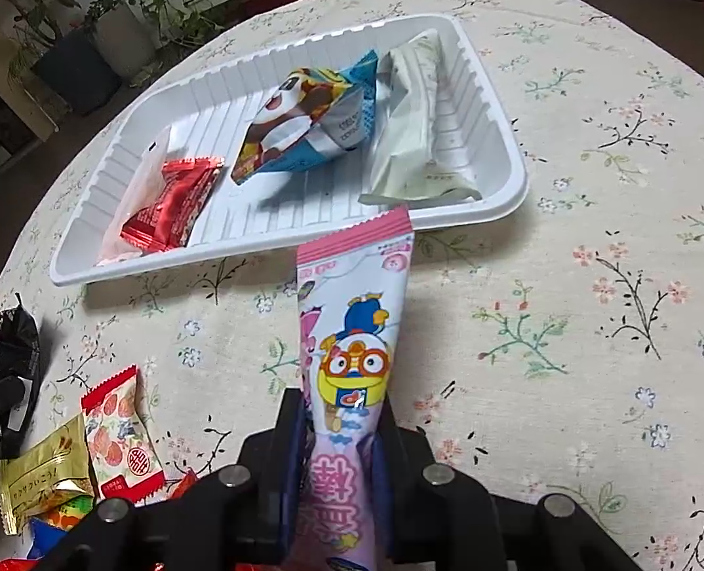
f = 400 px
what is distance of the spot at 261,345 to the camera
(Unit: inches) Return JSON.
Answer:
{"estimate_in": 6.3}
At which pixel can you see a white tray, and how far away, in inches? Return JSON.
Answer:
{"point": [488, 106], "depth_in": 6.4}
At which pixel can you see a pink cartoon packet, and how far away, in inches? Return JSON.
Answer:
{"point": [354, 329], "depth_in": 4.2}
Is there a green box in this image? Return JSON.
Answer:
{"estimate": false}
